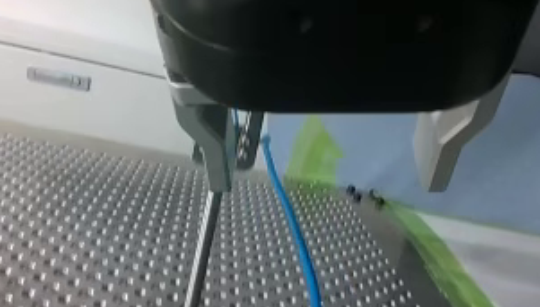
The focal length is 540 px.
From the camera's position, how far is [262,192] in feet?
1.965

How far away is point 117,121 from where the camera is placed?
3.658ft

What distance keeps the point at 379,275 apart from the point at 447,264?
9.9cm

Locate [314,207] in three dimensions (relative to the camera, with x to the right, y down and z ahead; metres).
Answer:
(0.049, 0.059, 0.589)

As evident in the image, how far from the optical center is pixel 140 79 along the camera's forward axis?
1.096 meters

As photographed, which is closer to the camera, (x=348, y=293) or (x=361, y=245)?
(x=348, y=293)

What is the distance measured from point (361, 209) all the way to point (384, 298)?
221 millimetres

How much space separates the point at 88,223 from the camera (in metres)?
0.426

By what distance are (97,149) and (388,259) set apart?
0.339 metres

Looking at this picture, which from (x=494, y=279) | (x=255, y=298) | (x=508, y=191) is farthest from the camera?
(x=508, y=191)

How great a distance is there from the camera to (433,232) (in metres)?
0.601

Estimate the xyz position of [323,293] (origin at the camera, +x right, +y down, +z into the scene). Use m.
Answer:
(0.039, 0.102, 0.395)

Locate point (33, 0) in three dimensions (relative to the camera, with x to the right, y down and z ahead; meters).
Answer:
(-0.536, -0.345, 1.260)

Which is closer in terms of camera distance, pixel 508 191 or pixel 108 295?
pixel 108 295

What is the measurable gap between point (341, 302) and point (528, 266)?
0.966ft

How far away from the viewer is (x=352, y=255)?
1.569ft

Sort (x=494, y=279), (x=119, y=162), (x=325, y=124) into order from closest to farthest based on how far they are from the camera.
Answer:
(x=494, y=279)
(x=119, y=162)
(x=325, y=124)

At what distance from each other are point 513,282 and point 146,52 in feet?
3.187

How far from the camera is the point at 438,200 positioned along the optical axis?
868mm

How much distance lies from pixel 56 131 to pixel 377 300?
0.430 metres

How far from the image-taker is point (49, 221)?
41.2cm

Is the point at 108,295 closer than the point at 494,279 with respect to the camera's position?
Yes

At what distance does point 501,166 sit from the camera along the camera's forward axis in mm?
936
